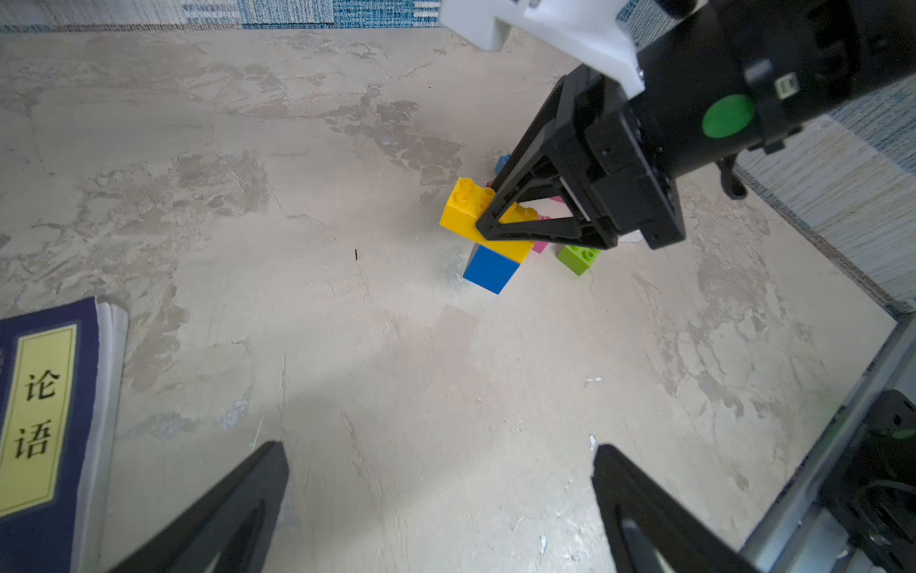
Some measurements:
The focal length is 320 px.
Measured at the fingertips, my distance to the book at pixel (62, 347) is 24.5 centimeters.
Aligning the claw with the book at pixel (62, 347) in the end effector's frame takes 22.6 centimeters left and 3.2 centimeters down.
